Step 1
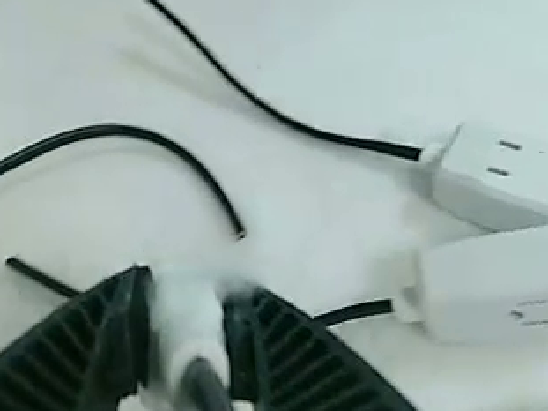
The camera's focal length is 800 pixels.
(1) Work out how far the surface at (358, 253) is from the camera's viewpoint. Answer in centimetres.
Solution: 26.9
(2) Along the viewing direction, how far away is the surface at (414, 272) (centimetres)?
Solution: 26.2
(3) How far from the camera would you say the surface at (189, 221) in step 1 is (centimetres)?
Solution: 27.9
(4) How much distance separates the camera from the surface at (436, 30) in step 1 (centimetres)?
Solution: 31.2
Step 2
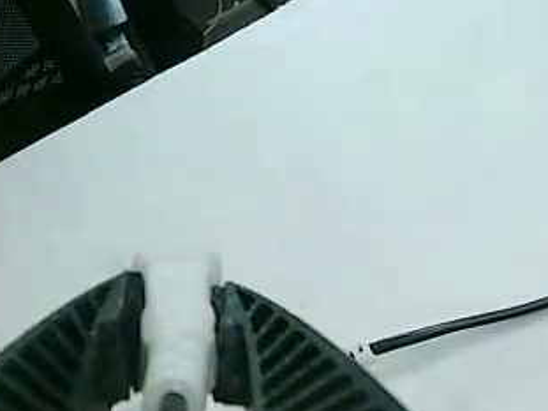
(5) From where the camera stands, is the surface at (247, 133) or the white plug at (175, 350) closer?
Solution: white plug at (175, 350)
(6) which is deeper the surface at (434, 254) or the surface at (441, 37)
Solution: surface at (441, 37)
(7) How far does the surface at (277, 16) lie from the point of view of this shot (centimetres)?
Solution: 42.6
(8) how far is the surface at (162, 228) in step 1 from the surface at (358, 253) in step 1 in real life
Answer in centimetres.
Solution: 6.7
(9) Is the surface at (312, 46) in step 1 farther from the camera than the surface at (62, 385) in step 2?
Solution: Yes.
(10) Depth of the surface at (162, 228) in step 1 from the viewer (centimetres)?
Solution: 27.8
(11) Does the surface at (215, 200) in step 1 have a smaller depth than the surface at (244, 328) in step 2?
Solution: No.
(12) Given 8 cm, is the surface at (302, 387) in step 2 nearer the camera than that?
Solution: No.
